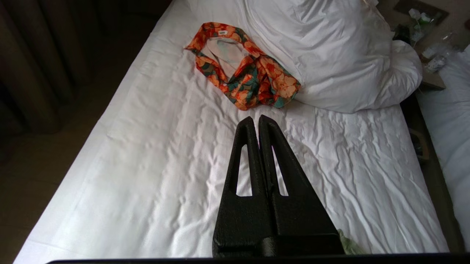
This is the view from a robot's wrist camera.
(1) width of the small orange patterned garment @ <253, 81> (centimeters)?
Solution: 20.5 centimeters
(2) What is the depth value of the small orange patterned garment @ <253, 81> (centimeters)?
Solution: 82.2 centimeters
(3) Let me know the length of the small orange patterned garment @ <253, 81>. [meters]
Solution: 0.446 meters
